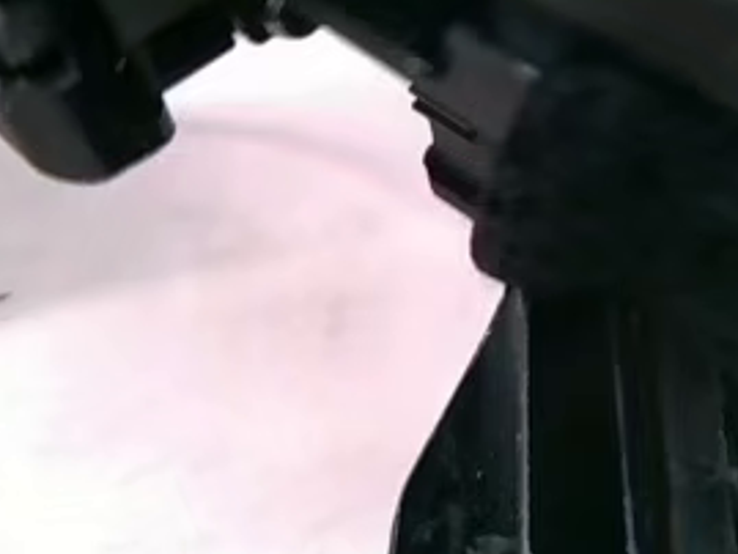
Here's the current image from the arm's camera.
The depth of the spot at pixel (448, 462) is 3 inches.
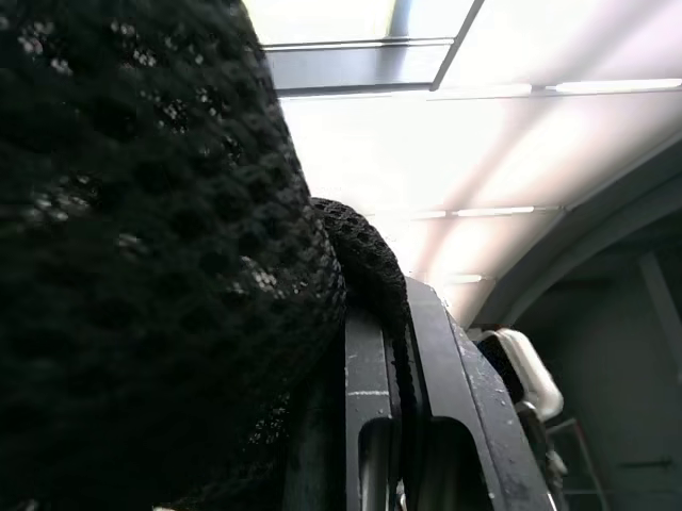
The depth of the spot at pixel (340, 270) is 3 inches.
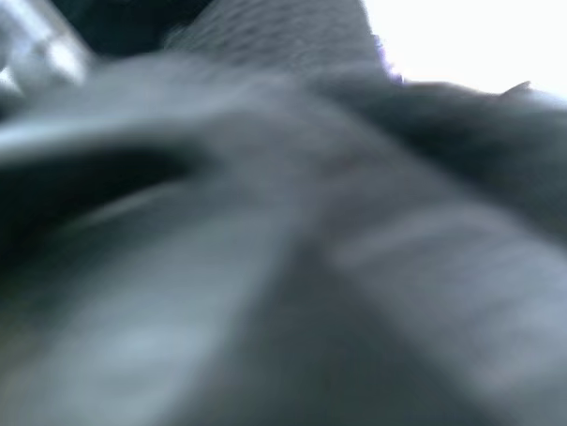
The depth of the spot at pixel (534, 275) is 3 inches.
